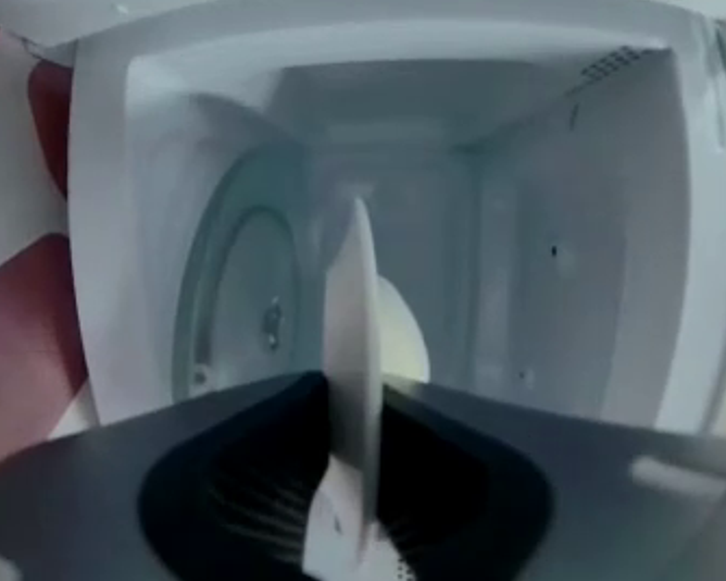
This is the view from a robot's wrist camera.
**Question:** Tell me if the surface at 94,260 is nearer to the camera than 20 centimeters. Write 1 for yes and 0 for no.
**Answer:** 1

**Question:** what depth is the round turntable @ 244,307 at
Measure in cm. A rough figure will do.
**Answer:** 19 centimeters.

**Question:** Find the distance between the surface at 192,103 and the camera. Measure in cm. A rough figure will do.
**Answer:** 10 centimeters.

